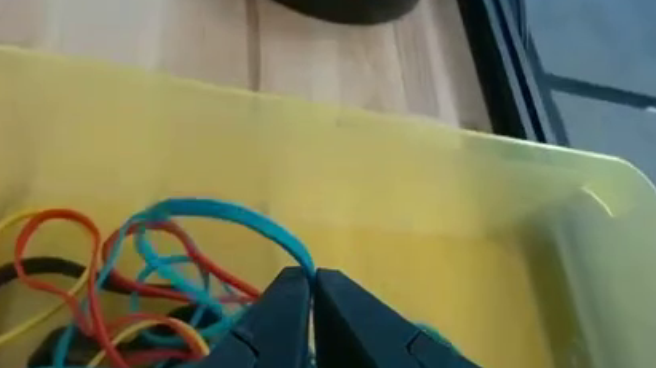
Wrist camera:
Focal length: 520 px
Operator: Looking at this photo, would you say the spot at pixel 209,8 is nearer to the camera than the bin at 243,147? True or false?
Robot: False.
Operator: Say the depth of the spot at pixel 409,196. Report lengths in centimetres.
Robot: 22.0 centimeters.
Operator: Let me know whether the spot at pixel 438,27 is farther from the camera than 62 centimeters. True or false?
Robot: False.
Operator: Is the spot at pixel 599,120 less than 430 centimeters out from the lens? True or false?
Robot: True.
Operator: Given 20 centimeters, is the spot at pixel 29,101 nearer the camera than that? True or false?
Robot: True.
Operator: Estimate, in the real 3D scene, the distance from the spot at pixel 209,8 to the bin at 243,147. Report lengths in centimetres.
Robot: 11.6 centimeters.
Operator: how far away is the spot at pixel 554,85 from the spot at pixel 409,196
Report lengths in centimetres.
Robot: 176.8 centimeters.
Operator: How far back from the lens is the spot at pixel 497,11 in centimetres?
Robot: 32.5 centimeters.
